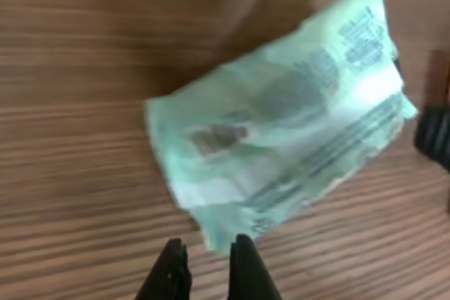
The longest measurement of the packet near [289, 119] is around 11.3 centimeters.
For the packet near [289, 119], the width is 6.8 centimeters.
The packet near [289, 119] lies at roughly 16.1 centimeters from the camera.
